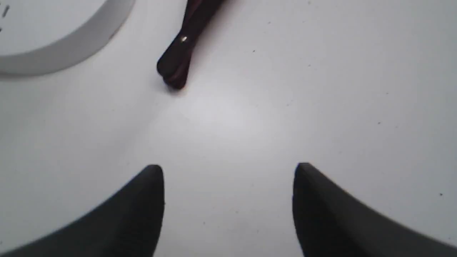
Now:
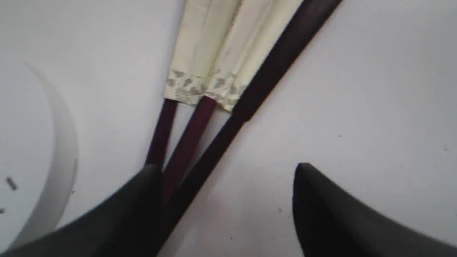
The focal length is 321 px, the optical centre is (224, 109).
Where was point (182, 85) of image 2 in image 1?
out of view
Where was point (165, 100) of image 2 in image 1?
out of view
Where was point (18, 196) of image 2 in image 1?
out of view
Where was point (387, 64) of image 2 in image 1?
out of view
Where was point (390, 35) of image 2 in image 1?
out of view
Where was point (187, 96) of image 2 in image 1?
out of view
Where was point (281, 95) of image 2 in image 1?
out of view
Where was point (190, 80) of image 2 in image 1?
out of view
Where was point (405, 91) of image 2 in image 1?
out of view
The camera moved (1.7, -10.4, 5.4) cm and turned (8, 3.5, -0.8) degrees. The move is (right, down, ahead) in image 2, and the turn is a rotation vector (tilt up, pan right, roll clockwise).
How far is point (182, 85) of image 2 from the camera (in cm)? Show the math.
Same point in image 1: out of view, so can't triangulate
Estimated depth ≈ 21.9 cm
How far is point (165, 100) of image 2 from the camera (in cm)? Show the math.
Same point in image 1: out of view, so can't triangulate
Estimated depth ≈ 21.4 cm
